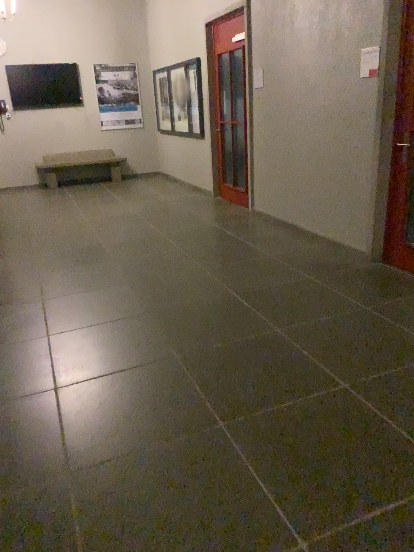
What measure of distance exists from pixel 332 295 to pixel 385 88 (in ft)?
5.46

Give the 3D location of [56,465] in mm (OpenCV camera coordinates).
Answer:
(-632, 825, 1931)

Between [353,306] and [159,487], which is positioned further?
[353,306]

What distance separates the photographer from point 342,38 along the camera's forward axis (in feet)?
12.7

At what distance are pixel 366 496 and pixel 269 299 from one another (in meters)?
1.79

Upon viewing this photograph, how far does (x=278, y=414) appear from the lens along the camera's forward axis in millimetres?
2160

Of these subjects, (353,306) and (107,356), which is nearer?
(107,356)

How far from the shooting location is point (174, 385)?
7.98 ft

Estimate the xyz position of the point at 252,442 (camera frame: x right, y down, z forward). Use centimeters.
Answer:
(20, 75, 199)

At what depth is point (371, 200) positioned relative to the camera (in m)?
3.86

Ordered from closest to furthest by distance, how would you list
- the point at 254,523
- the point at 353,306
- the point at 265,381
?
the point at 254,523 → the point at 265,381 → the point at 353,306

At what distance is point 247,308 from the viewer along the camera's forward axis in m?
3.26

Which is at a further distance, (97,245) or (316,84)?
(97,245)

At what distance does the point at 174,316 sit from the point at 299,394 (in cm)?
119

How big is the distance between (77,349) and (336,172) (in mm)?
2838

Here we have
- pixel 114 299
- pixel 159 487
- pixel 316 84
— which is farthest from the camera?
pixel 316 84

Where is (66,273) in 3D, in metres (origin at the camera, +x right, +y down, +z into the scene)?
(-1.27, 0.04, 4.20)

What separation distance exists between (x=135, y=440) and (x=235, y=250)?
2.74 meters

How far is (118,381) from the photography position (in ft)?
8.20

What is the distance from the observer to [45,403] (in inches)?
92.7

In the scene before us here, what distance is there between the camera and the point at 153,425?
215 centimetres

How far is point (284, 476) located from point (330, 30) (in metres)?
3.73

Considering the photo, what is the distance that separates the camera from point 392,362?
2.52 metres
